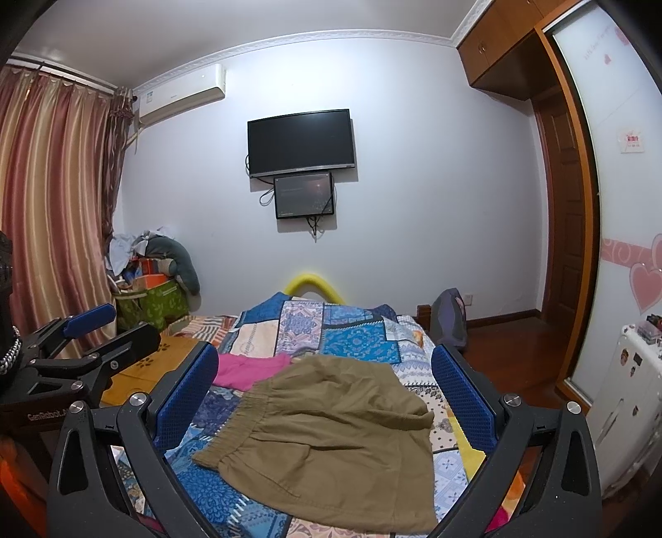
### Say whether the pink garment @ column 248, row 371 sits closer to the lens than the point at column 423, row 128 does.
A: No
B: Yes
B

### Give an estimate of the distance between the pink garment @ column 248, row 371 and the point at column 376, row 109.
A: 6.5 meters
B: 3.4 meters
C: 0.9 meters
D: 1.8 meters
D

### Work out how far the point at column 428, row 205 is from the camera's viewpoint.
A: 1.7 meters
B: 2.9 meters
A

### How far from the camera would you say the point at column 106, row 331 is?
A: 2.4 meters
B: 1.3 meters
B

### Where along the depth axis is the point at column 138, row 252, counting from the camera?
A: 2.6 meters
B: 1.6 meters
B

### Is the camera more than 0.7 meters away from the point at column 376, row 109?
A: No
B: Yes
B

